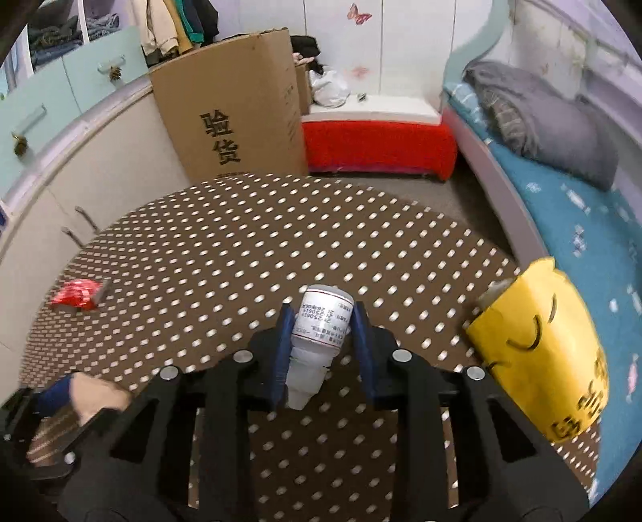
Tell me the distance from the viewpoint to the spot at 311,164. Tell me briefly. The distance between the lens and the spot at 311,164 is 1.224 meters.
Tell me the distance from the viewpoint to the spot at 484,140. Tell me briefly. The distance between the lens and the spot at 484,140 is 0.807 meters.
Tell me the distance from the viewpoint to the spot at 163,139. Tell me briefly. The distance between the lens and the spot at 163,139 is 0.718 meters.
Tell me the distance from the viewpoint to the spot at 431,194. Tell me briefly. The distance between the lens and the spot at 431,194 is 1.204 meters.
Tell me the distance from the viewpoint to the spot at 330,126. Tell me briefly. The distance between the lens and the spot at 330,126 is 1.048 meters.
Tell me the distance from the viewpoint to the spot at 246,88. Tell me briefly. The distance between the lens and the spot at 246,88 is 0.615 meters.
